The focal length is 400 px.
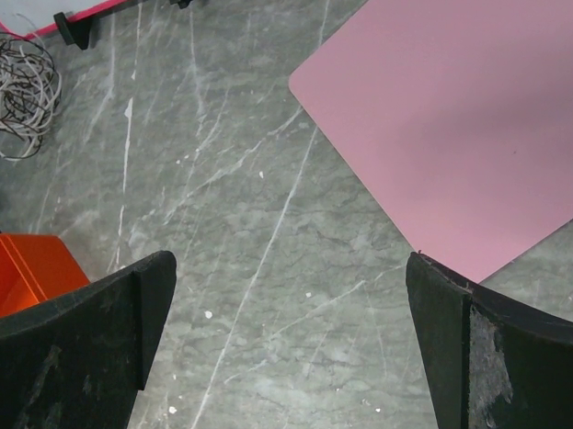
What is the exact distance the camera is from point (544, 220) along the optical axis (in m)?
0.243

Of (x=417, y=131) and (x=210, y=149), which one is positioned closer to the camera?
(x=417, y=131)

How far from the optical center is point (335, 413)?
295 millimetres

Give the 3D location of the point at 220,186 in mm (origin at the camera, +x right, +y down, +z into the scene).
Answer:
(-59, -25, 360)

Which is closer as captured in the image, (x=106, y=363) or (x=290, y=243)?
(x=106, y=363)

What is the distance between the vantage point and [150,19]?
41.9cm

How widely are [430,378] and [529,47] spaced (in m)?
0.241

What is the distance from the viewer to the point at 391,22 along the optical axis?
0.300 meters

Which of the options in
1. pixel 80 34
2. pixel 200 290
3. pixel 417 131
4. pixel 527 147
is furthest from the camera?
pixel 80 34

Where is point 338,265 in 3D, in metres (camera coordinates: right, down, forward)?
(0.040, 0.039, 0.304)

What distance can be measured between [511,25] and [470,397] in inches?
10.48

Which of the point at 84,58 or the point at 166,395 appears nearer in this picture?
the point at 166,395

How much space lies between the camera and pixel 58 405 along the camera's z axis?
82 millimetres

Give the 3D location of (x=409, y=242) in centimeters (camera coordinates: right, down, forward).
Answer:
(8.7, 1.9, 27.8)

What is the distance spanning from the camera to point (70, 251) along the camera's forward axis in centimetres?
44.3

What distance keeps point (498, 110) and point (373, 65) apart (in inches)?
3.85

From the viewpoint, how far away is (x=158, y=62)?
40.8 cm

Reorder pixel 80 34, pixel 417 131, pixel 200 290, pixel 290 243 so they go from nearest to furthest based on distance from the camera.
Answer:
pixel 417 131 → pixel 290 243 → pixel 200 290 → pixel 80 34

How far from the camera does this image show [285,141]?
1.096 feet

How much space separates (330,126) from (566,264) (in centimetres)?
18.7

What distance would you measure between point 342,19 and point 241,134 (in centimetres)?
12.7

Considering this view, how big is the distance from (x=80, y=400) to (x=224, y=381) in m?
0.270

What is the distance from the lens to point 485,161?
261 millimetres
